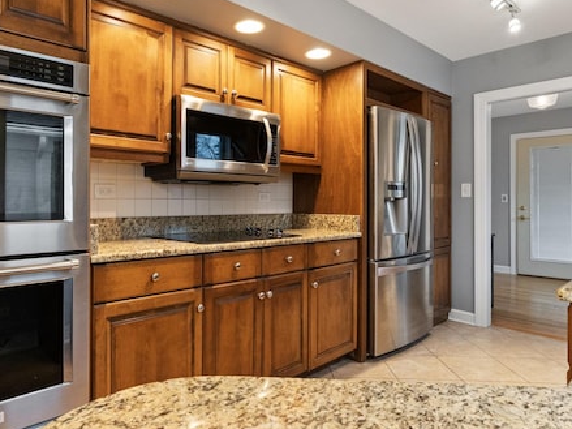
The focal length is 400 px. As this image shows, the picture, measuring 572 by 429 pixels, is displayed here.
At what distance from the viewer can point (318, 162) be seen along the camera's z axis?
303 cm

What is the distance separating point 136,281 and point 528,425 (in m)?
1.46

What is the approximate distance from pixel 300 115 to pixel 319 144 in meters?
0.29

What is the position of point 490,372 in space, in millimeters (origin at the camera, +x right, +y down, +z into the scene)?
(1343, 1043, 2909)

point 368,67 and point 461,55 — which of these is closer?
point 368,67

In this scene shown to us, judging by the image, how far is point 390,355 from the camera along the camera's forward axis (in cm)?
312

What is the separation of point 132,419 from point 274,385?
0.20m

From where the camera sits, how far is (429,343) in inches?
134

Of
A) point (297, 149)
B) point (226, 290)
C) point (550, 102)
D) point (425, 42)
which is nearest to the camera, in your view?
point (226, 290)

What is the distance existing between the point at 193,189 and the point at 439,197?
2.40 metres

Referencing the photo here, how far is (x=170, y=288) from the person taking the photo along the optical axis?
69.5 inches

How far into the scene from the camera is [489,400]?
0.57m

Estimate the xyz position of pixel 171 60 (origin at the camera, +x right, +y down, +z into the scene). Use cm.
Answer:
(-61, -82, 202)

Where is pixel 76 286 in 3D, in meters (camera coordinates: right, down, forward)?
(-0.79, 0.27, 1.43)

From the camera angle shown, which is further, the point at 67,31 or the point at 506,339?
the point at 506,339

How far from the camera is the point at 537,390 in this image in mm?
612

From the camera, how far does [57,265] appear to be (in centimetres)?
136

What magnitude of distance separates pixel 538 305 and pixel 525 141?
8.90 feet

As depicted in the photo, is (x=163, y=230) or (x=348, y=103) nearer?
(x=163, y=230)

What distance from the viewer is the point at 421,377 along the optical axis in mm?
2734

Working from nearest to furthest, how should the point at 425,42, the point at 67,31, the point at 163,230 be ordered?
1. the point at 67,31
2. the point at 163,230
3. the point at 425,42

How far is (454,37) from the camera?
3391 mm

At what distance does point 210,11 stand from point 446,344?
9.82ft
